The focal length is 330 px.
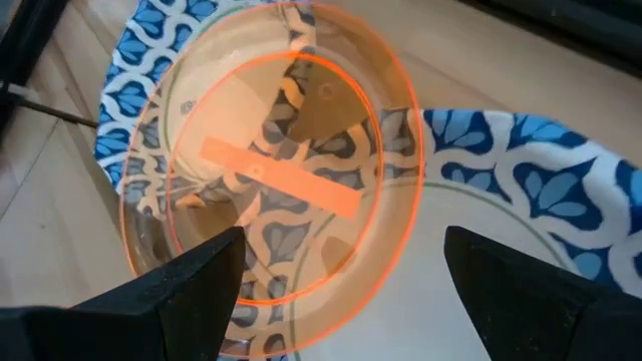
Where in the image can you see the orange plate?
(271, 171)

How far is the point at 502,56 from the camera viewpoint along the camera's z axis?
0.153 meters

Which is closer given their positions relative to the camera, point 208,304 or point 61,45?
point 208,304

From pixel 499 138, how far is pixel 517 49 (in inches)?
2.65

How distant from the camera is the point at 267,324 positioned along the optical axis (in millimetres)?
155

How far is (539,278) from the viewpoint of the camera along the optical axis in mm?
70

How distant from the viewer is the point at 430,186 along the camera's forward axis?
0.150m

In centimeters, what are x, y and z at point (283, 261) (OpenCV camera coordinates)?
(-1.8, 3.9, 16.4)

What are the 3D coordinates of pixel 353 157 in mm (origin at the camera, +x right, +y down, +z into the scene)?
(16, -11, 148)

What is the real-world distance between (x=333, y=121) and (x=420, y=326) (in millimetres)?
101

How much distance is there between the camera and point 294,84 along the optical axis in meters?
0.159

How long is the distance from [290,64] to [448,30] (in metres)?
0.084

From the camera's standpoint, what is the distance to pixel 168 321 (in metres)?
0.061

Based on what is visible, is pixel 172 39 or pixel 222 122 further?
pixel 172 39

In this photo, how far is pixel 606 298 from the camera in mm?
61

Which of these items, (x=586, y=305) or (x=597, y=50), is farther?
(x=597, y=50)

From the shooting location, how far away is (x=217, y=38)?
17.1 cm

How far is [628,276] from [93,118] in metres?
0.411
